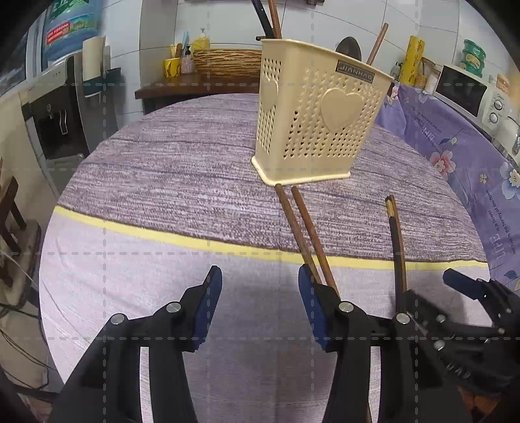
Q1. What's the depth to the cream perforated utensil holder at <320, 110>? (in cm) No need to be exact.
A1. 16 centimetres

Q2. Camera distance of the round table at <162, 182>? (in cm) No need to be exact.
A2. 21 centimetres

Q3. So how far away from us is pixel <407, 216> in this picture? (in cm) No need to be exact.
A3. 22 centimetres

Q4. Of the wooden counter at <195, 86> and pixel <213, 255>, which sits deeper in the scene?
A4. the wooden counter at <195, 86>

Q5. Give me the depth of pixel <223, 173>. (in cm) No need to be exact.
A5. 23 centimetres

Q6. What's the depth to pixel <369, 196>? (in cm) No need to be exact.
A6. 24 centimetres

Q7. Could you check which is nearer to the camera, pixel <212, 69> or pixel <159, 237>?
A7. pixel <159, 237>

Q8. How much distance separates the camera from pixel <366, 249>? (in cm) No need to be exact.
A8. 18 centimetres

